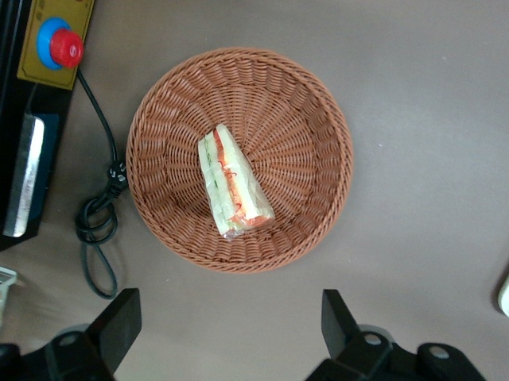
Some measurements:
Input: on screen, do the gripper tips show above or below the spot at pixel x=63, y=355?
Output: above
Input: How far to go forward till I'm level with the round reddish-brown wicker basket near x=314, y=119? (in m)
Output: 0.268 metres
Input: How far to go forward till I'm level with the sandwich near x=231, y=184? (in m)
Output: 0.202 metres
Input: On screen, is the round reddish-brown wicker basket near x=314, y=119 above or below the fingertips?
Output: above
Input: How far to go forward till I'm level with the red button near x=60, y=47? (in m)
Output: 0.220 metres
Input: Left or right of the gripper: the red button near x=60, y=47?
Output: left
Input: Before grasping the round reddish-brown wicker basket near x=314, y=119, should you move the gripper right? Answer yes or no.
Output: yes
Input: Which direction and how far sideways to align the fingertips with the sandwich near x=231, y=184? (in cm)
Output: left by 1.6 centimetres
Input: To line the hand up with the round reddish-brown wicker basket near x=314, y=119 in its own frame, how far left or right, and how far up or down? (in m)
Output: right by 0.091 metres and up by 0.110 metres
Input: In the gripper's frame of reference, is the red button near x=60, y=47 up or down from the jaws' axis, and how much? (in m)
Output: up by 0.187 metres
